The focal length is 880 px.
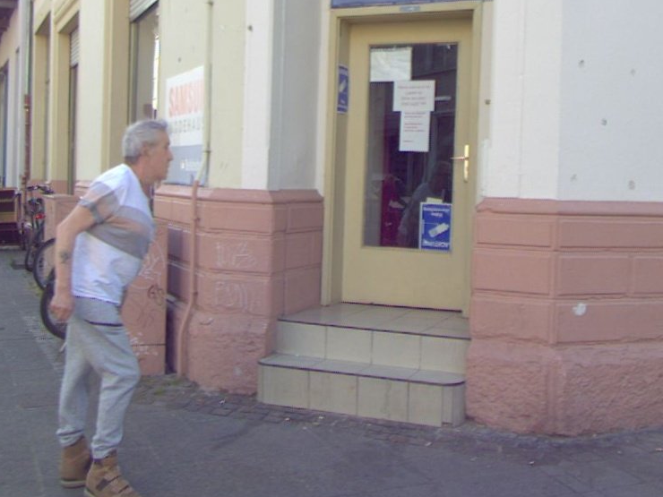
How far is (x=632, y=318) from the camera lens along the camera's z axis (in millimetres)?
5214

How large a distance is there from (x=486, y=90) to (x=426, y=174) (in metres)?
6.38

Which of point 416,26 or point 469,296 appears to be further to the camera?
point 416,26

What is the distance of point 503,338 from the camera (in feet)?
16.3

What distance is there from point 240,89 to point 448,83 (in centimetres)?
153

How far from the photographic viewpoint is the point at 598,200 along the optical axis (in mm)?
5079

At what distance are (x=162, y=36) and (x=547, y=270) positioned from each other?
3505 millimetres

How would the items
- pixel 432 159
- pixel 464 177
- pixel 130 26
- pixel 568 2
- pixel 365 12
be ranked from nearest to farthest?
pixel 568 2
pixel 464 177
pixel 365 12
pixel 130 26
pixel 432 159

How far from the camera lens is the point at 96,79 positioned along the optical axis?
9.38 meters

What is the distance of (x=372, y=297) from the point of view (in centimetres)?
649

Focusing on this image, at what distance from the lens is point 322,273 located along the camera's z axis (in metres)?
6.55

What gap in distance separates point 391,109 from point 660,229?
1.99 m

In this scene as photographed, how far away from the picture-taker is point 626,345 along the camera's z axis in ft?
16.9

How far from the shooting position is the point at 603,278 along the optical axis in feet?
16.8

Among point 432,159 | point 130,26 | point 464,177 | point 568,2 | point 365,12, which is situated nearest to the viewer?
point 568,2

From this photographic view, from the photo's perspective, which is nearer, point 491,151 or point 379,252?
point 491,151

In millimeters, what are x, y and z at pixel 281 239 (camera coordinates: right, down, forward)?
(-341, -60, 5923)

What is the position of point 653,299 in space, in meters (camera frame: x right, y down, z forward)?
(1.85, 0.28, 5.26)

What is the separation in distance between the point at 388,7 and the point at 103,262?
3283 mm

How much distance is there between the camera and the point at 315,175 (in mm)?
6332

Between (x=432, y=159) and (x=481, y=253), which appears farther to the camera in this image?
(x=432, y=159)

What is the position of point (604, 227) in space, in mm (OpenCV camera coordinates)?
(1525, -116, 5084)

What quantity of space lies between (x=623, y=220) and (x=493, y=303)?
0.88 m
